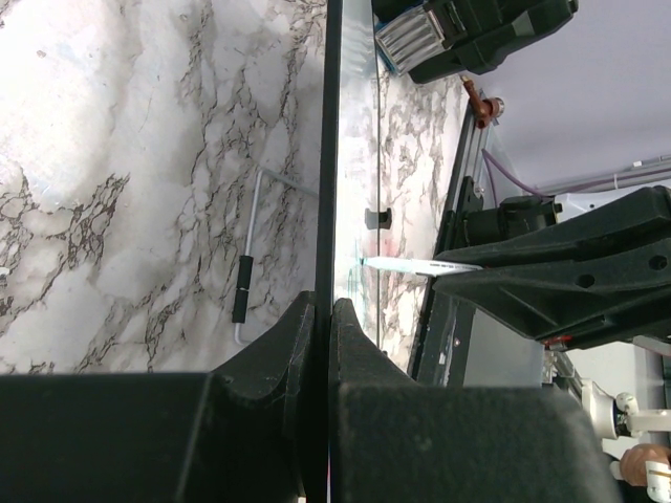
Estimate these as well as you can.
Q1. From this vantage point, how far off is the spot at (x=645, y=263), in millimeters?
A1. 204 mm from the camera.

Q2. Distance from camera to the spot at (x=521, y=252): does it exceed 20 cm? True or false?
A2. True.

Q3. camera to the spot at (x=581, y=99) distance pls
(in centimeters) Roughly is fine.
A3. It's 78 cm away.

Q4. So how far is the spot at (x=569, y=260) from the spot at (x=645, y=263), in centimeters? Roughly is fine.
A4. My estimate is 3 cm.

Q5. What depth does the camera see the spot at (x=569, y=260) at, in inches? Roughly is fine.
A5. 9 in from the camera.

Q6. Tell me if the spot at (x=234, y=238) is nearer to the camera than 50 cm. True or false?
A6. True.

